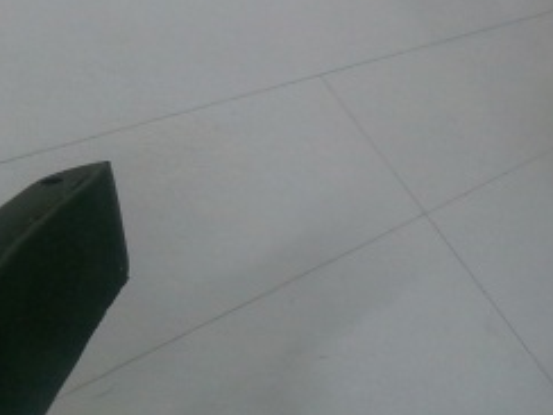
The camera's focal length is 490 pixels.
Quick one: depth of the surface at 483,75?
A: 70.1 cm
B: 44.5 cm
C: 28.3 cm
Answer:
C
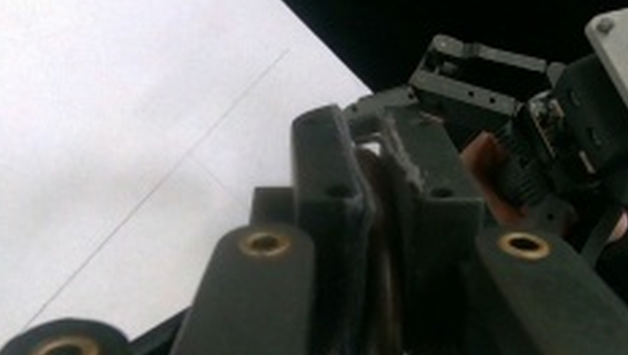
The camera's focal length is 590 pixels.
Quick one: depth of the surface at 393,264?
A: 6.1 cm
B: 9.2 cm
C: 4.0 cm
D: 14.1 cm
Answer:
B
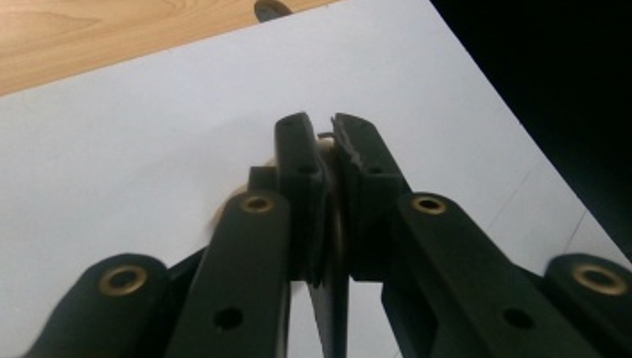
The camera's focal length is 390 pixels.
Quick one: depth of the surface at 518,188?
A: 11.5 cm
B: 23.5 cm
C: 47.9 cm
D: 97.6 cm
Answer:
C
